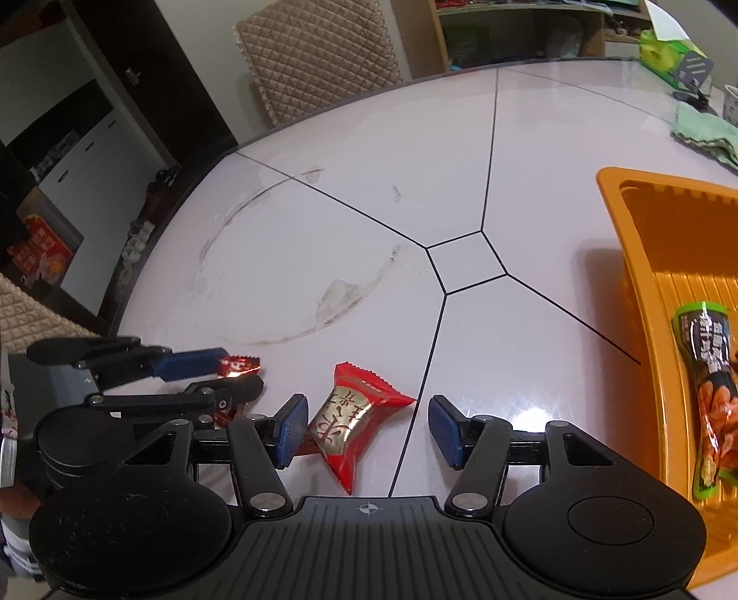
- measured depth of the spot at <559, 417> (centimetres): 16.2
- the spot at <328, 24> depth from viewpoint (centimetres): 72.4
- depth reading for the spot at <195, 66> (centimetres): 88.1
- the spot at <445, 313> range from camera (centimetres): 21.7
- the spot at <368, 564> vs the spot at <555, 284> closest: spot at <368, 564>
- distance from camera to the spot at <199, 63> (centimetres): 87.9
